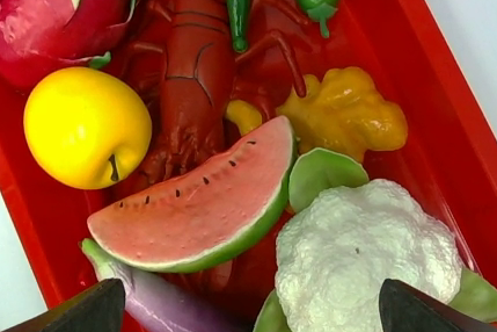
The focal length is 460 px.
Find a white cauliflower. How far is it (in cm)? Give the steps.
Position in the image: (367, 235)
Edges: (289, 327), (424, 214)
Apparent size = √((424 − 289)² + (327 − 214)²) = 176 px
Real size ≈ 10.8 cm
Depth = focal length × real size ÷ apparent size = 460 × 10.8 ÷ 176 = 28.2 cm
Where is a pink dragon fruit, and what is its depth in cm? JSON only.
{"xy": [53, 5], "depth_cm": 28.8}
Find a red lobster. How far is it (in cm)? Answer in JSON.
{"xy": [197, 80], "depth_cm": 30.4}
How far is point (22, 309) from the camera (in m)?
0.382
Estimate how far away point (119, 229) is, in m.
0.296
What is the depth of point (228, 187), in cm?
28.6
